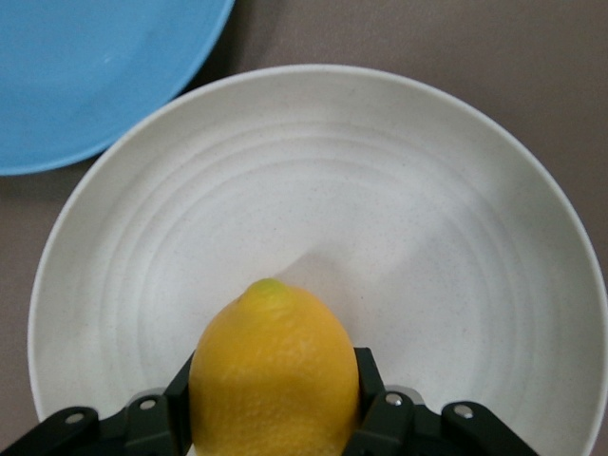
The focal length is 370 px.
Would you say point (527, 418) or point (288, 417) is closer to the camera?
point (288, 417)

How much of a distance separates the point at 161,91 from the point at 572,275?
0.550 ft

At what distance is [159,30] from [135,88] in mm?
26

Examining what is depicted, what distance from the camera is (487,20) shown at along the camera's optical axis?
0.156 m

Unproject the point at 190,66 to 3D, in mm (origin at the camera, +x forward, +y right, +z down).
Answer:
(130, -41, -58)

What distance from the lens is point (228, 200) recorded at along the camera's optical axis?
157 mm

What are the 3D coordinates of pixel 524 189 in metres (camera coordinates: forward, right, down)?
(0.135, 0.081, -0.015)

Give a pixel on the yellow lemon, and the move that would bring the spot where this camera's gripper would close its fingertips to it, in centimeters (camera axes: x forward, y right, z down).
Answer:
[274,378], offset (-5.6, 0.1, -1.6)

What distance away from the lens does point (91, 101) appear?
0.150m

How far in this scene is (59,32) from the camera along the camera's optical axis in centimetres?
15.1

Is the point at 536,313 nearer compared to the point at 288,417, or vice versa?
the point at 288,417

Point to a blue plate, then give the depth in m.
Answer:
(95,67), 0.152 m

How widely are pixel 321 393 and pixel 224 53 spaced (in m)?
0.138

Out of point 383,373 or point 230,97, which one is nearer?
point 230,97

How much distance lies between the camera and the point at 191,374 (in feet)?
0.415

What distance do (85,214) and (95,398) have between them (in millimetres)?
76

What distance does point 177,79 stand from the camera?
0.432 ft

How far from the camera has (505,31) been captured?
156mm

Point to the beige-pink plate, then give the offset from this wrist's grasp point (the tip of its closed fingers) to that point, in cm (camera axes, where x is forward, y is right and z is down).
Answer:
(313, 219), offset (-0.6, 1.4, -6.4)

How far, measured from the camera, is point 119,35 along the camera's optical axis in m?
0.151
